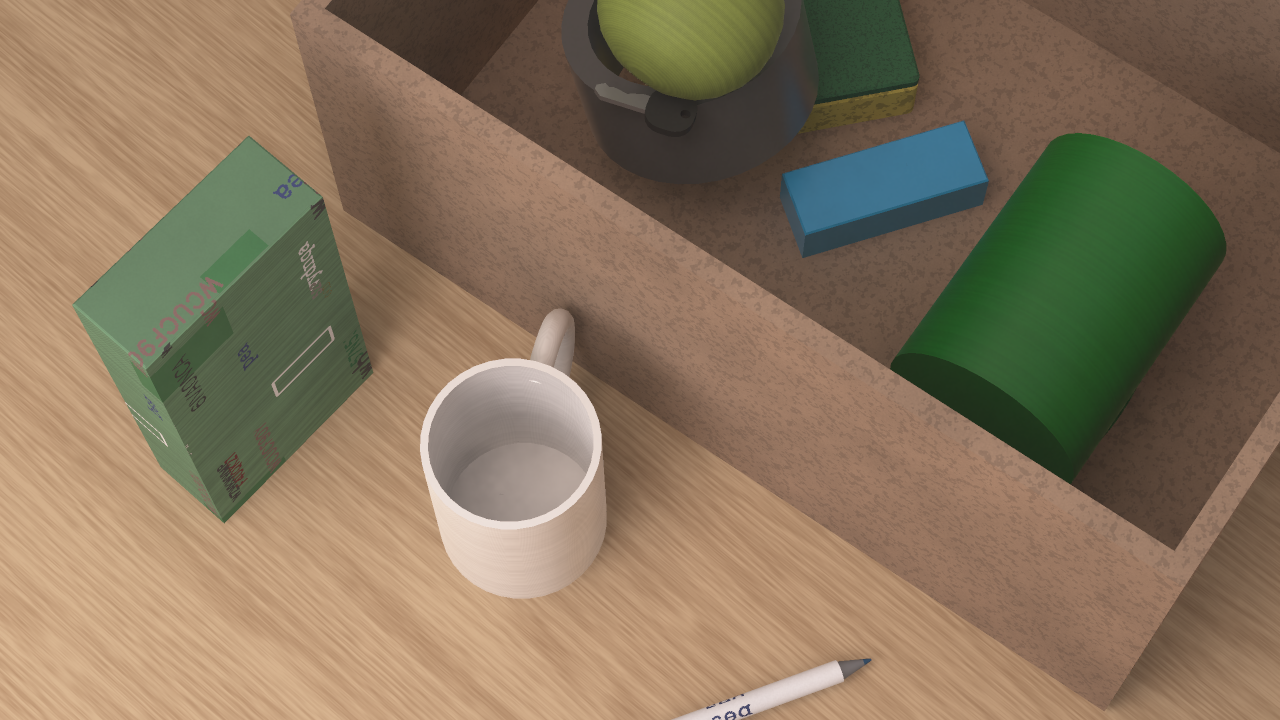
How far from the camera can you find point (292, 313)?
0.970 meters

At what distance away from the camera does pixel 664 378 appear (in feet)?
3.368

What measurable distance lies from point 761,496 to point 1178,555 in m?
0.230

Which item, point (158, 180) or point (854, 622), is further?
point (158, 180)

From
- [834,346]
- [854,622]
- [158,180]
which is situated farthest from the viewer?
[158,180]

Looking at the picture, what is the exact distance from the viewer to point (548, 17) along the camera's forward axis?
3.740 ft

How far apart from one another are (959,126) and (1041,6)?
83mm

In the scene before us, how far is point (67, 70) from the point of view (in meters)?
1.136

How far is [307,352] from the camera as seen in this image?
1007mm

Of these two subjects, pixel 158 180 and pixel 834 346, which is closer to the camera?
pixel 834 346

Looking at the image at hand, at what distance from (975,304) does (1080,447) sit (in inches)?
2.61

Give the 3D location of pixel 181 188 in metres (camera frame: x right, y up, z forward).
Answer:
(-0.197, 0.074, 1.114)

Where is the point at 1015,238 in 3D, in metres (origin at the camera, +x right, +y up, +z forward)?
(0.143, 0.046, 0.987)

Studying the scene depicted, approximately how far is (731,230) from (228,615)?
0.867 feet

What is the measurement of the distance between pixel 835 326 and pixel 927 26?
149mm

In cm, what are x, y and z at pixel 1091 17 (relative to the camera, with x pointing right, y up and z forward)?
(19.4, 14.7, 111.7)

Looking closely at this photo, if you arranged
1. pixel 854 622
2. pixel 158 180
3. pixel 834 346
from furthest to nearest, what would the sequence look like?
pixel 158 180, pixel 854 622, pixel 834 346

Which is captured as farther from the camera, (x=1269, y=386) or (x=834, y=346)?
(x=1269, y=386)

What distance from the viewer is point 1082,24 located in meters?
1.126

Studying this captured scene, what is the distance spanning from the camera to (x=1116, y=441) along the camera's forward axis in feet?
3.492

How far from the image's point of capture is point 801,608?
3.420 ft

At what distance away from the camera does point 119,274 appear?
2.988 ft

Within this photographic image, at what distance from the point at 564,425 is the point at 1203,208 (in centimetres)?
26.2
